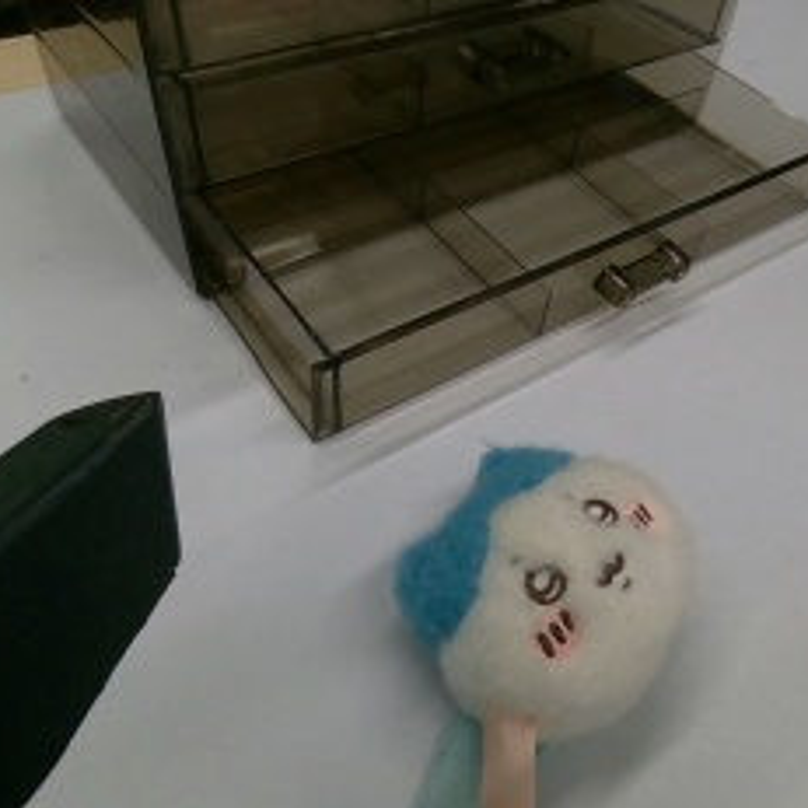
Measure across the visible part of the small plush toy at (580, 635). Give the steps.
Physical size ≈ 4.8 cm
Edge pixels: (428, 647), (672, 629)
Apparent size = √((672 - 428)² + (647 - 629)²) = 245 px
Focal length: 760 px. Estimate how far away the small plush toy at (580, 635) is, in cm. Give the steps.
Depth = focal length × physical size / apparent size = 760 × 4.8 / 245 = 14.9 cm
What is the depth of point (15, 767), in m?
0.07
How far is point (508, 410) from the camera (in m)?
0.22
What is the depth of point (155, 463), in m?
0.09
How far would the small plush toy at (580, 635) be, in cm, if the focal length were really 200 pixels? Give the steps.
Depth = focal length × physical size / apparent size = 200 × 4.8 / 245 = 3.9 cm
